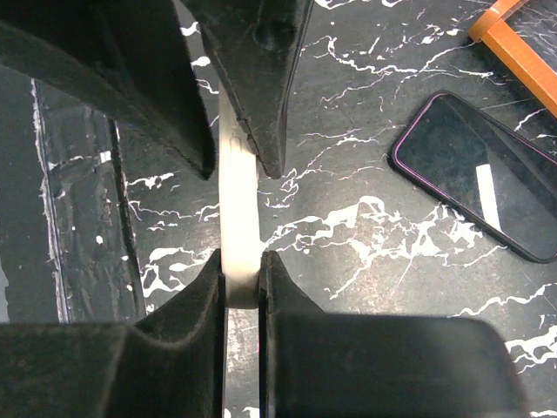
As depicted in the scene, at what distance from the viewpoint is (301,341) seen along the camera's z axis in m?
0.03

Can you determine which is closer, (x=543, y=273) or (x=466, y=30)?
(x=543, y=273)

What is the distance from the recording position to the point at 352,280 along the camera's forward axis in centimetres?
31.0

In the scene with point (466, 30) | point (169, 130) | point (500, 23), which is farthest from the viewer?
point (466, 30)

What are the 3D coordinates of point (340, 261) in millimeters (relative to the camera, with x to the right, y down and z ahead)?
(51, 43, 312)

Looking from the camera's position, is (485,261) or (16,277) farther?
(16,277)

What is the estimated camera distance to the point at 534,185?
29.7 cm

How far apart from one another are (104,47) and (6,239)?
0.34 meters

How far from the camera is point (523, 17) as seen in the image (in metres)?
0.32

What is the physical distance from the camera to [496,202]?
0.30 meters

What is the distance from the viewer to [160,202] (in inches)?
12.86

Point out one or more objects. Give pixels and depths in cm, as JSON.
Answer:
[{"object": "table", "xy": [375, 261], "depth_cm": 31.0}, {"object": "cream case", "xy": [238, 201], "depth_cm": 11.6}, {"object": "phone", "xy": [493, 174], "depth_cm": 30.0}]

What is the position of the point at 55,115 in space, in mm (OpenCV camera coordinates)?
(-207, -87, 341)

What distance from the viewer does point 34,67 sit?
0.246 ft

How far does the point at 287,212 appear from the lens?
0.32 metres

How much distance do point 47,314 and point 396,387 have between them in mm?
372

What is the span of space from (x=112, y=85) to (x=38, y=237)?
30.9 centimetres

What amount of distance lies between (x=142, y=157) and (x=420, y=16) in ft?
0.88
